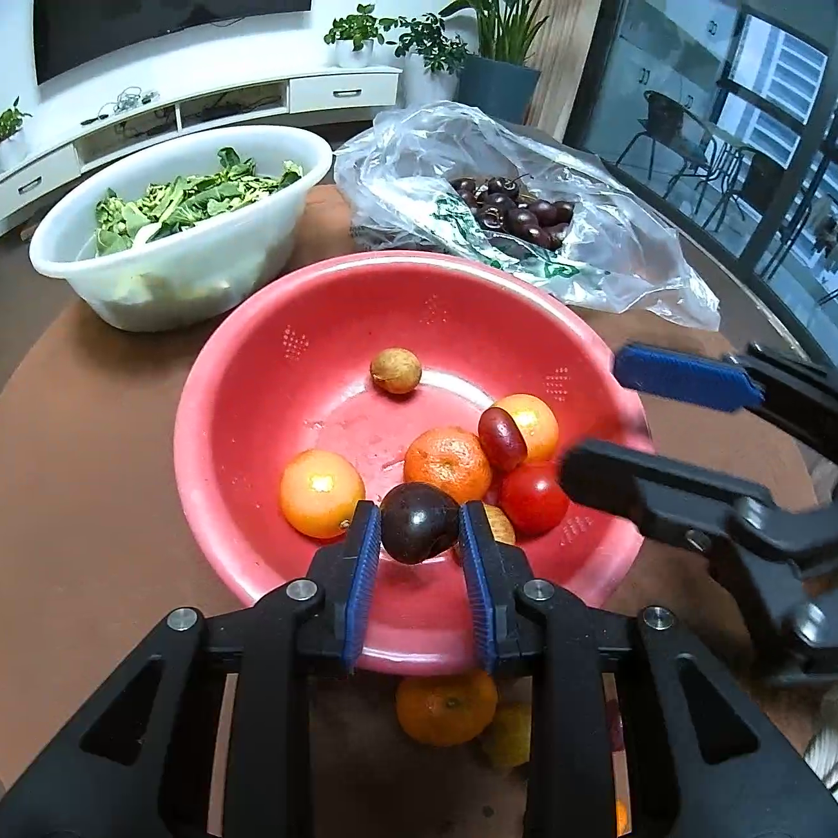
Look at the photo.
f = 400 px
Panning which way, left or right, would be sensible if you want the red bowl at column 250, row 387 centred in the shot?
left

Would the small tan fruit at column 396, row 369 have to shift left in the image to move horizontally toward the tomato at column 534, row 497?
no

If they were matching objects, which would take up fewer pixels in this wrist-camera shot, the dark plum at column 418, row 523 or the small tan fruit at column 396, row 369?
the small tan fruit

